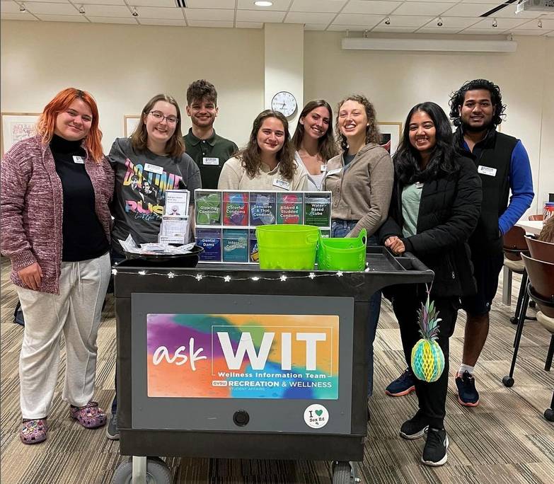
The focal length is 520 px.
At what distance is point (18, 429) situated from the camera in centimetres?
253

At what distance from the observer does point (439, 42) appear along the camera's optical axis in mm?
6742

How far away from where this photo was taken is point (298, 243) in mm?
1789

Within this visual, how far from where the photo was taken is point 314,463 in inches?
90.3

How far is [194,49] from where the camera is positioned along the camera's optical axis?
21.7 ft

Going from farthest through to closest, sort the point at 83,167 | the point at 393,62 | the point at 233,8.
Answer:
the point at 393,62, the point at 233,8, the point at 83,167

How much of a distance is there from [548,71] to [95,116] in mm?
6904

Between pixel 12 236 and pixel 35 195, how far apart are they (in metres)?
0.20

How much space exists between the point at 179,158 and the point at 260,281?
3.47 feet

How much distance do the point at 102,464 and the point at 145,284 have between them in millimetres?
1005

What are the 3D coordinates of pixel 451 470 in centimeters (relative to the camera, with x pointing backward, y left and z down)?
(-222, -75, 98)

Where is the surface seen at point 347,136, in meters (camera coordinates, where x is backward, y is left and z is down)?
(-2.57, -0.35, -0.52)

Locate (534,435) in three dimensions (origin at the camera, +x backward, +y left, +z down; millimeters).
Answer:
(-2525, -1256, 943)

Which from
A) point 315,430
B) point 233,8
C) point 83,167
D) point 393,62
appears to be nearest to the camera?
point 315,430

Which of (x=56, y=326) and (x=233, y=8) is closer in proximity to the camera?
(x=56, y=326)

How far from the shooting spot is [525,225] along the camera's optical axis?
14.0 feet

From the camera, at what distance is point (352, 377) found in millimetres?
1799

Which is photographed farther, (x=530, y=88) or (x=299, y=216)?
(x=530, y=88)

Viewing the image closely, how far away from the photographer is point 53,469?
219 centimetres

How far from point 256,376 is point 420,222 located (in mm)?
1006

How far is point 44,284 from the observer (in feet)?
7.43

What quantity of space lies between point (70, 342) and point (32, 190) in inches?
29.5
